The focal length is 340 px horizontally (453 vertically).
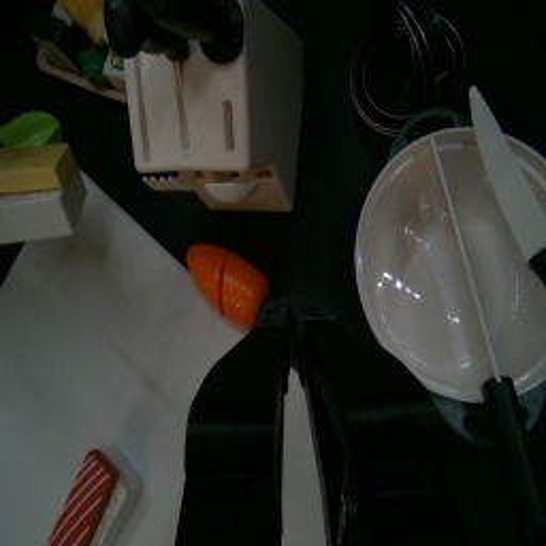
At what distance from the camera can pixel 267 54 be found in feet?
0.733

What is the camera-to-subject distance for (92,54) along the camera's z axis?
40.7 centimetres

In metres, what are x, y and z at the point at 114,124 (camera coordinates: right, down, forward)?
(-0.193, -0.137, 0.406)

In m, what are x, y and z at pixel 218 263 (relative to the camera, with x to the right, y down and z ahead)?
(-0.046, -0.007, 0.288)

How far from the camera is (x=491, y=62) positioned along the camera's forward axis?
0.282 metres

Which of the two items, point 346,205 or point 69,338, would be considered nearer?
point 346,205

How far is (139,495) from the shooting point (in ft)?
0.969

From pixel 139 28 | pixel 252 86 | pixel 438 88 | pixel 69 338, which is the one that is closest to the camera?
pixel 139 28

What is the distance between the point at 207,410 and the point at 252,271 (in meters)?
0.212

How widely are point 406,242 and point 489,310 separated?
2.67 inches

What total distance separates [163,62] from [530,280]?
26.0 centimetres

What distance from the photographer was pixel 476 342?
0.195 m

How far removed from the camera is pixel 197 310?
318 mm

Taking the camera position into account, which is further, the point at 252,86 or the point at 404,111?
the point at 404,111

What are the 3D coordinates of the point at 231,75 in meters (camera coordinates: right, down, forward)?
(-0.023, -0.084, 0.189)

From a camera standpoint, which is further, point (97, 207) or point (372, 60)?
point (97, 207)

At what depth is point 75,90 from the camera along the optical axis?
0.442 metres

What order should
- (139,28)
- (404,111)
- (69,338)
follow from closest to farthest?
(139,28) < (404,111) < (69,338)

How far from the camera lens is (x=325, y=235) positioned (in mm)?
296

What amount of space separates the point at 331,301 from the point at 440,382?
0.096m

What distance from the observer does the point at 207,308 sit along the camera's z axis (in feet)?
1.033

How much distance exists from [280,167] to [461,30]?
7.67 inches

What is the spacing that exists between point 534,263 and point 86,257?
15.80 inches
